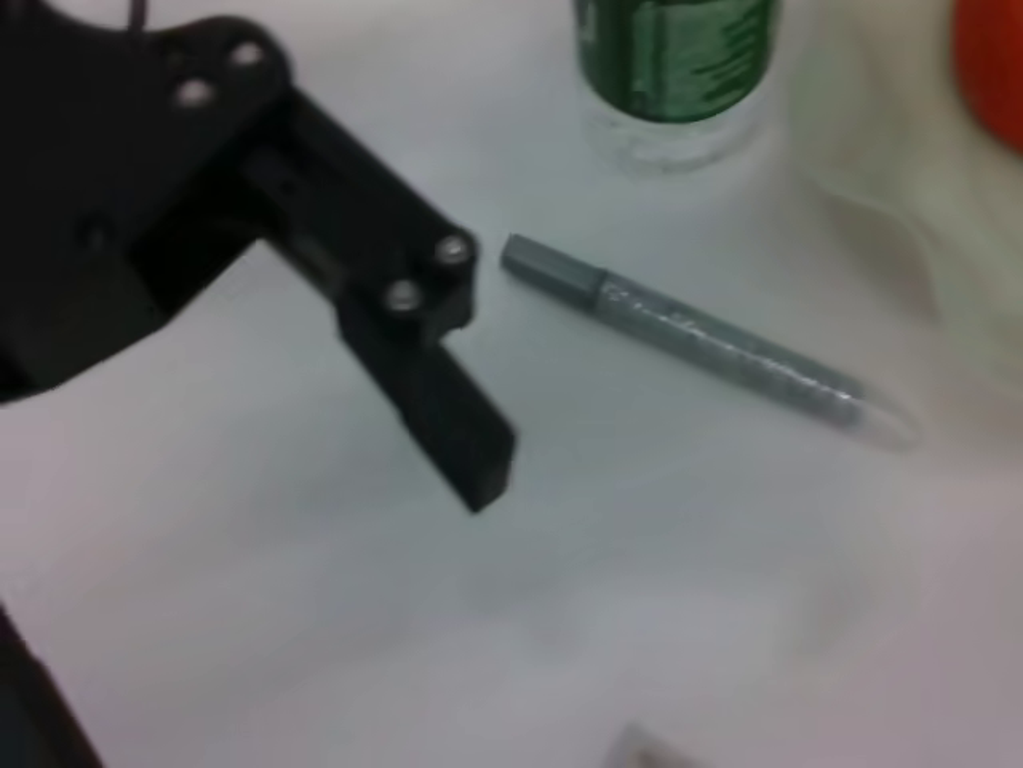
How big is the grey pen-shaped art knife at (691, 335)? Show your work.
Physical span ≈ 12.8 cm
Endpoints: (503, 253), (916, 434)
Span in pixels = √((916 - 503)² + (434 - 253)²) = 451 px
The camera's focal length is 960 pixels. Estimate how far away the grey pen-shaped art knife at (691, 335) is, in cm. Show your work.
Depth = focal length × physical span / span in pixels = 960 × 12.8 / 451 = 27.2 cm
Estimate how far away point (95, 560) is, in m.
0.28
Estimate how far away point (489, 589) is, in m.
0.27
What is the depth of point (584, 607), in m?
0.27
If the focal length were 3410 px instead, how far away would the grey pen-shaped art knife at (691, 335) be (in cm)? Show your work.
Depth = focal length × physical span / span in pixels = 3410 × 12.8 / 451 = 96.8 cm
